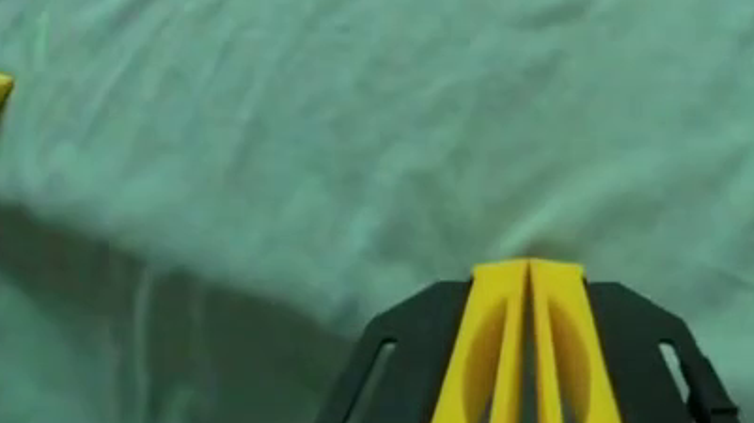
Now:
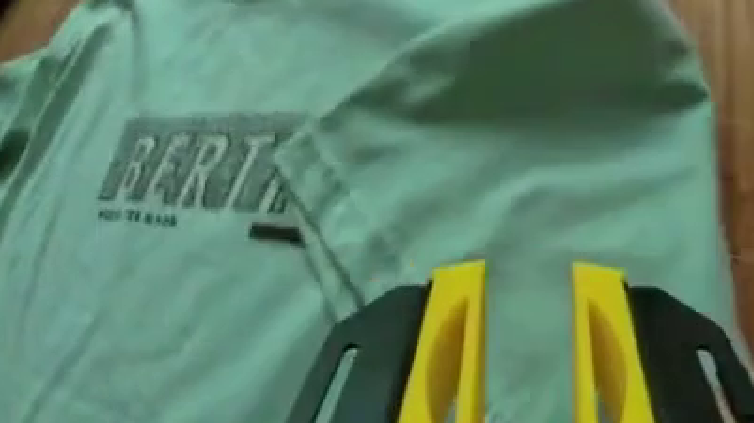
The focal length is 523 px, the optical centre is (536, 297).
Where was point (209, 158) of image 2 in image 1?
out of view
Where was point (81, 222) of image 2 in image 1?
out of view
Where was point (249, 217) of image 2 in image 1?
out of view
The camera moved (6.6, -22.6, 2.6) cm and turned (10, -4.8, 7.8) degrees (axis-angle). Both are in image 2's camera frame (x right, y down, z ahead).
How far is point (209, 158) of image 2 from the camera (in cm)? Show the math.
In image 1: out of view, so can't triangulate
Depth ≈ 25.9 cm
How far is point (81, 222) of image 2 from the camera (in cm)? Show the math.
In image 1: out of view, so can't triangulate
Depth ≈ 27.5 cm
